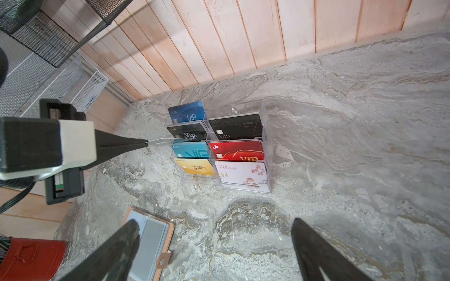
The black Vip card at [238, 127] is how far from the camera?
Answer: Approximately 25.1 centimeters.
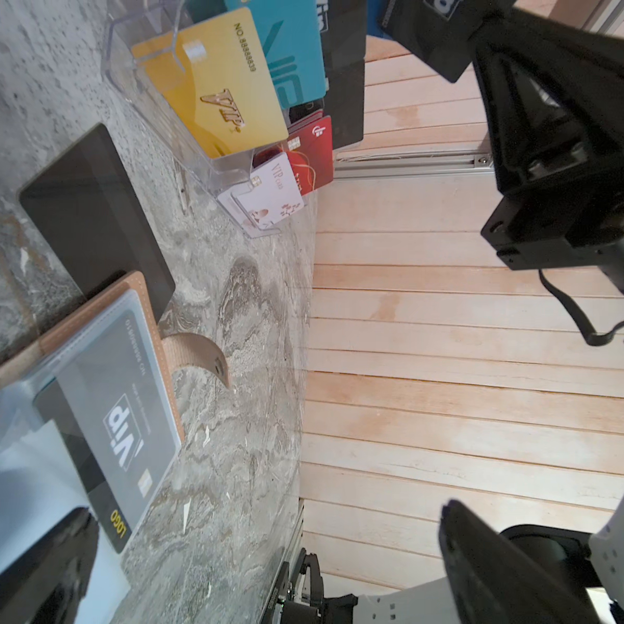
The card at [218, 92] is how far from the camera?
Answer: Approximately 17.8 centimeters.
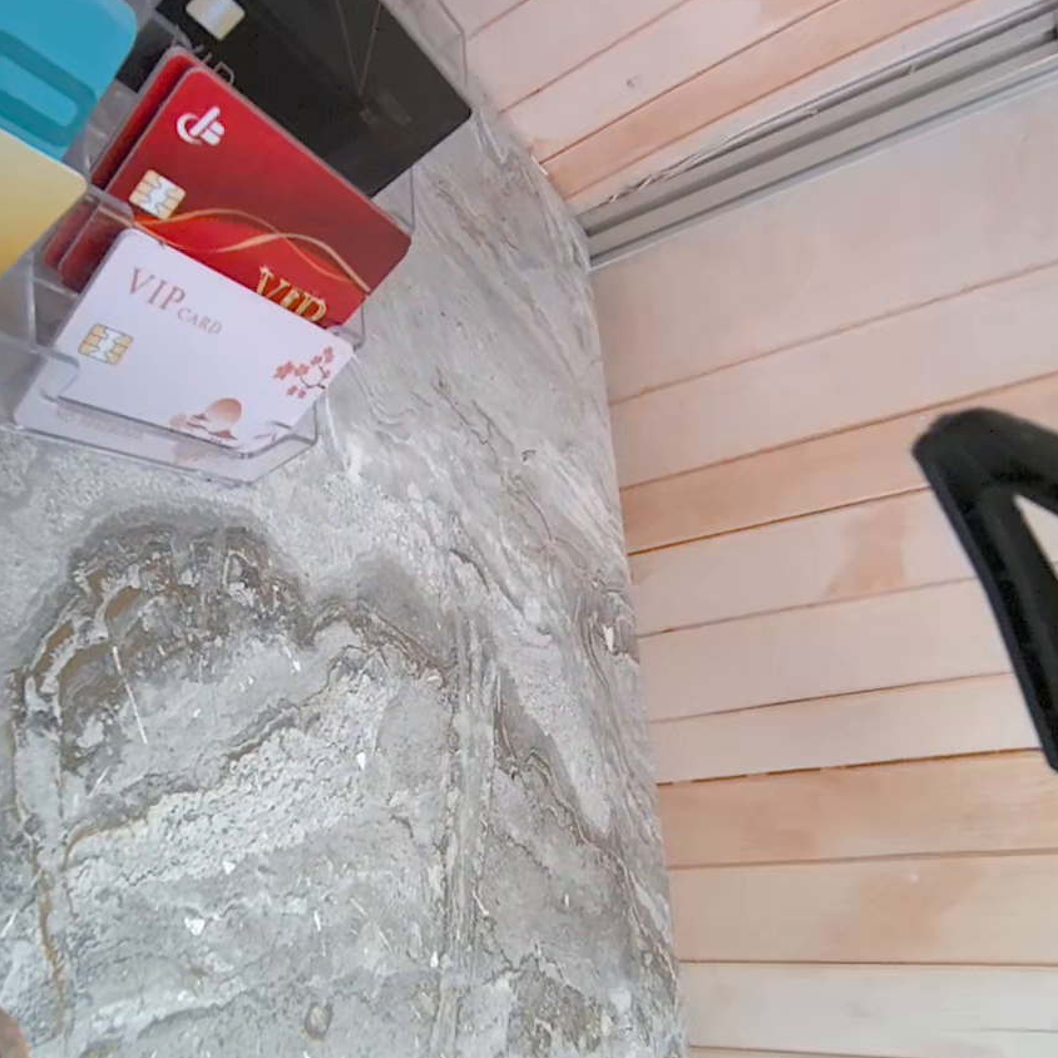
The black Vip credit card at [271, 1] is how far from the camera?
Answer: Approximately 19.0 centimeters.
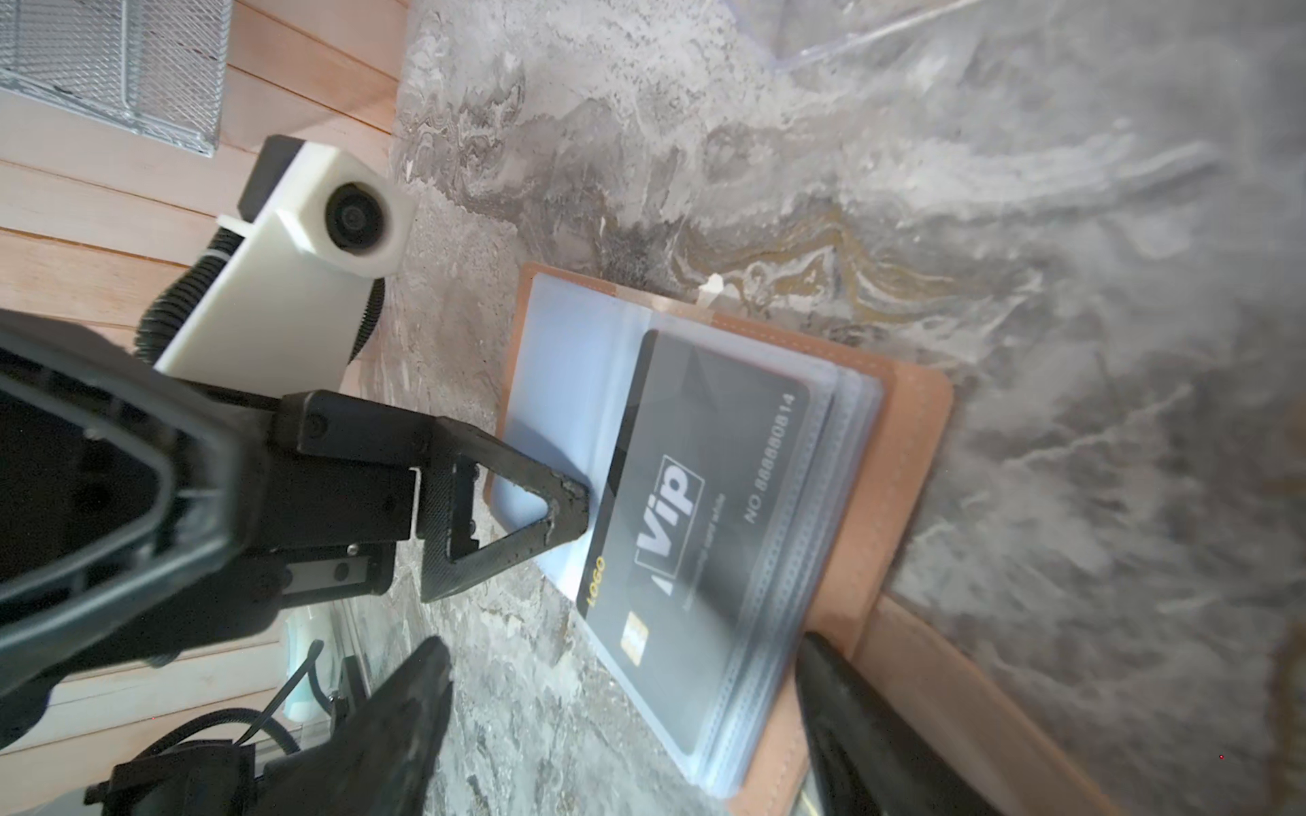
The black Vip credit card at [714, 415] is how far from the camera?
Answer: Approximately 11.2 centimeters.
